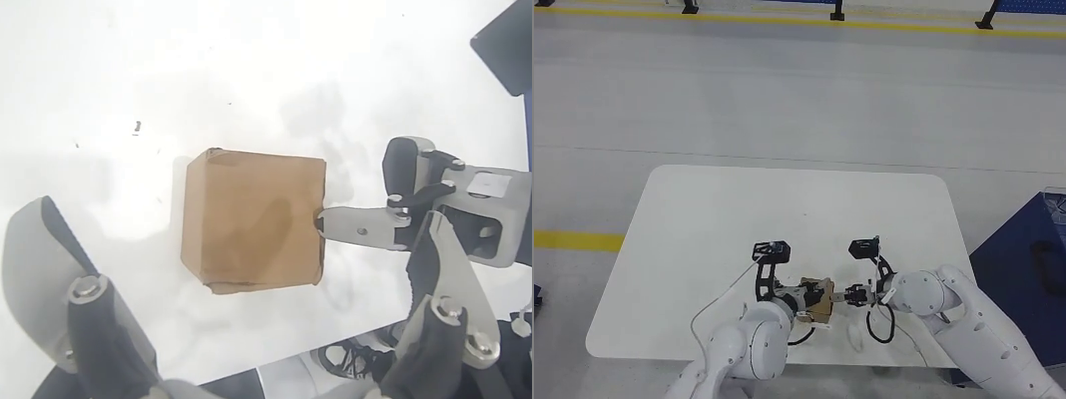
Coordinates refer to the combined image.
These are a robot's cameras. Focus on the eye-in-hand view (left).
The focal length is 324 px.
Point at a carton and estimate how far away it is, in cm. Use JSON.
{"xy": [254, 220], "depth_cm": 19.3}
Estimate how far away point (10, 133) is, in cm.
21.3
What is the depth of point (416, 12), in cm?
36.4
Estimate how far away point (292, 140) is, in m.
0.298
